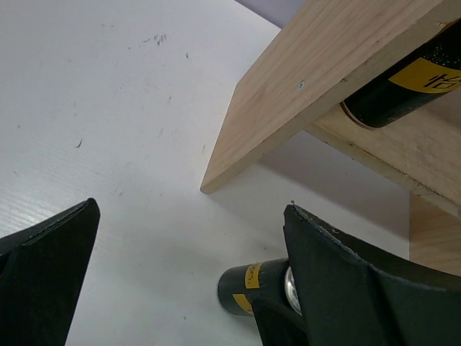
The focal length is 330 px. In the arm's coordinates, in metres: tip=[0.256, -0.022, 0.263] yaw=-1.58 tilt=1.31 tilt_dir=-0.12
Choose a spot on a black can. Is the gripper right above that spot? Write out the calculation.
Black can: at (437, 68)
Going straight down, the gripper lands at: (108, 268)
Offset right in the image ≈ 0.149 m
Offset up in the image ≈ 0.102 m
Image right, in the arm's axes = (cos(yaw), sin(yaw)) = (cos(-1.58), sin(-1.58)) = (-0.009, -1.000)
Image up, in the arm's axes = (-sin(yaw), cos(yaw)) = (1.000, -0.009)
Move = offset right · image right + offset up · image up = 0.149 · (-0.009, -1.000) + 0.102 · (1.000, -0.009) = (0.101, -0.150) m
New position = tip + move = (0.256, -0.022) + (0.101, -0.150) = (0.357, -0.172) m
Distance to move = √(0.101² + (-0.150)²) = 0.181 m
Lined up (within 0.02 m)? 0.181 ≥ 0.02, so no
